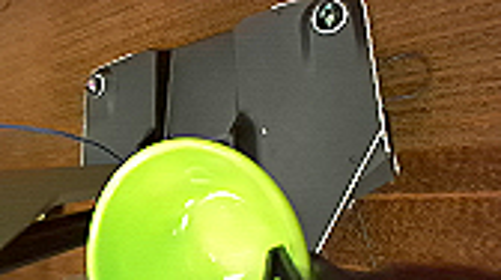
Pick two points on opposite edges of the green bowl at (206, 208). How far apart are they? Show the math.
Physical size ≈ 10.1 cm
Endpoints: (96, 208), (290, 208)
Size in the image = 290 − 96 = 194 px
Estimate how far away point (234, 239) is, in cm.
15.5
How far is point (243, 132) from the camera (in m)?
0.463
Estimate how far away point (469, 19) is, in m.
0.524
